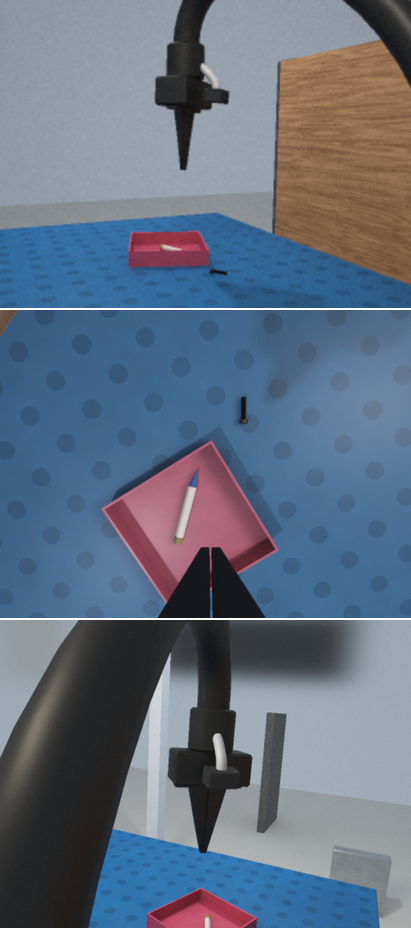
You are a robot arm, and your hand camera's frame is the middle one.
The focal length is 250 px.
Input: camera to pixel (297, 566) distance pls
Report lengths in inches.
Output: 11.6 in
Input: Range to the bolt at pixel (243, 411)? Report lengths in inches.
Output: 10.6 in
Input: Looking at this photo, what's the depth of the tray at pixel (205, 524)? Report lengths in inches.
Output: 11.2 in
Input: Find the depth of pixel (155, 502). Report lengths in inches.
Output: 11.1 in
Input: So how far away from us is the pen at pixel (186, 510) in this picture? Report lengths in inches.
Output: 10.8 in
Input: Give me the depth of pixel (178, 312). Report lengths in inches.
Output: 10.4 in
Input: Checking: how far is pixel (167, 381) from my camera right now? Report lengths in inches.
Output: 10.7 in
